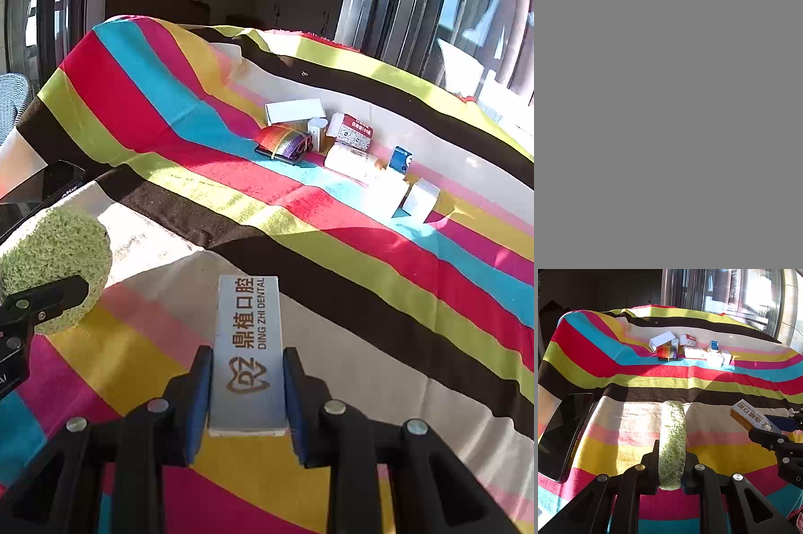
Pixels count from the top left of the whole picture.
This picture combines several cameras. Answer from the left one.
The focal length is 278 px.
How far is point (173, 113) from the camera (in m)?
0.326
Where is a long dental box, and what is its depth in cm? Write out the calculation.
Location: (249, 348)
Edge pixels: (214, 356), (281, 355)
Size in the image = √((281 − 214)² + (356 − 355)²) = 67 px
Real size ≈ 2.7 cm
Distance = focal length × real size ÷ size in the image = 278 × 2.7 ÷ 67 = 11.2 cm
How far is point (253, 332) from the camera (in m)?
0.114
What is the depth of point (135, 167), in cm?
29.9
